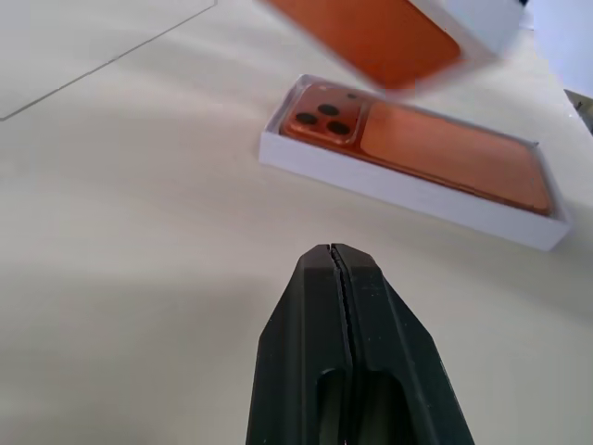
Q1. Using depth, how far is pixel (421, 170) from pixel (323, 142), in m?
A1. I'd say 0.052 m.

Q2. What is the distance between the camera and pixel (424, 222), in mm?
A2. I'd estimate 192 mm.

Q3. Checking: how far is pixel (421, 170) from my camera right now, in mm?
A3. Its depth is about 189 mm.

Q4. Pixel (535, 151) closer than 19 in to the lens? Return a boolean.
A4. true

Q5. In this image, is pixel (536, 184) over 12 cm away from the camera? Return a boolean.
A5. true

